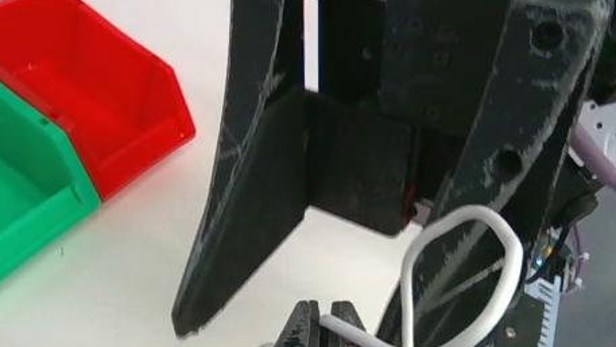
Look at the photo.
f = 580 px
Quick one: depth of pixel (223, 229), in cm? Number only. 17.8
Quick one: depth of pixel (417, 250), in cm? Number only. 15.1
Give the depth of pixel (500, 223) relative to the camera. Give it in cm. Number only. 14.2
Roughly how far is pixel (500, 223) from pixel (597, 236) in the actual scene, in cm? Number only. 65.4
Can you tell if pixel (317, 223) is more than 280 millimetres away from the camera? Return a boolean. true
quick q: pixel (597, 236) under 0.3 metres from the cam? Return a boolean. false
